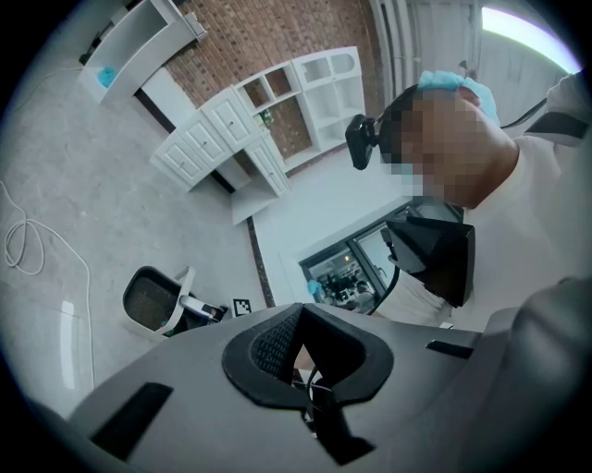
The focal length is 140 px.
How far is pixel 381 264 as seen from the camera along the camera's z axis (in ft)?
4.440

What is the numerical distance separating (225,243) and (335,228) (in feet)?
3.382

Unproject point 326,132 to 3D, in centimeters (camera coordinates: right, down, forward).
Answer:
(34.0, -126.5, 146.6)

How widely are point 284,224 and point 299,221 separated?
0.573 ft

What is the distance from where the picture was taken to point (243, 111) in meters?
0.654

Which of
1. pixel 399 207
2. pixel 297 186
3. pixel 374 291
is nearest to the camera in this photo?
pixel 374 291

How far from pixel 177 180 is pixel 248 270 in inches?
38.15

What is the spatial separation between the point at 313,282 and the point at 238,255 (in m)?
0.800

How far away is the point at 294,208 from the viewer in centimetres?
162.0

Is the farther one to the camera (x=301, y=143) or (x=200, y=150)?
(x=301, y=143)

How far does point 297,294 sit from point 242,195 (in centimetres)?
128.4

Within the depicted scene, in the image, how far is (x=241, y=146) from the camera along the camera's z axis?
833mm

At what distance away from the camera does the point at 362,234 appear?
4.900 feet

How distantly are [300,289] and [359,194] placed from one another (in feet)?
3.831

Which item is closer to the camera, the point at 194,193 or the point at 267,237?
the point at 194,193

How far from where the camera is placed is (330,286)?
57.49 inches

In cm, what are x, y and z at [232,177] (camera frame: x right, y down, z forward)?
(-81.7, -71.4, 155.4)

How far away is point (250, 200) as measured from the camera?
1.499 m

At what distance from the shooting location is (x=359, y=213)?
4.345 ft

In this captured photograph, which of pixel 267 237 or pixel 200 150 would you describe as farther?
pixel 267 237

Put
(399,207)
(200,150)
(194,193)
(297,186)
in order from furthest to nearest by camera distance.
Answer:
(297,186), (399,207), (194,193), (200,150)

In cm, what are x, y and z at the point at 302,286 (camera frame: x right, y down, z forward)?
(2.9, 51.2, 134.4)

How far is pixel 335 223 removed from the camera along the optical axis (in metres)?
1.369
